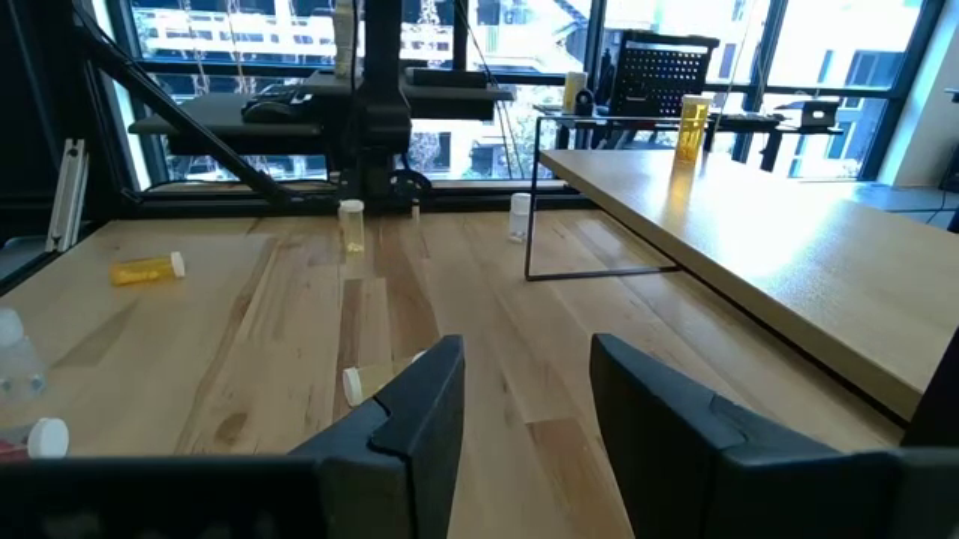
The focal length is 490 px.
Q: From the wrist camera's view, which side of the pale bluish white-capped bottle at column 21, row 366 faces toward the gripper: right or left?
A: right
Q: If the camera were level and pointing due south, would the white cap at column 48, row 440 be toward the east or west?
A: east
